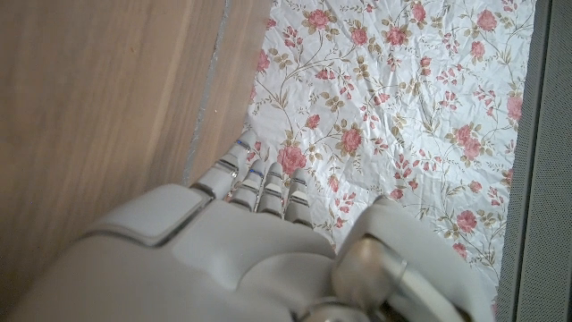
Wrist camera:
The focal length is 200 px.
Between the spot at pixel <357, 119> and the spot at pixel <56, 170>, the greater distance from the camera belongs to the spot at pixel <357, 119>.
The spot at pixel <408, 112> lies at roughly 578 millimetres from the camera.
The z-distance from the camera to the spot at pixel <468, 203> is 579 millimetres.
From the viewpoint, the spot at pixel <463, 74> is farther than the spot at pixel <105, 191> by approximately 471 millimetres.
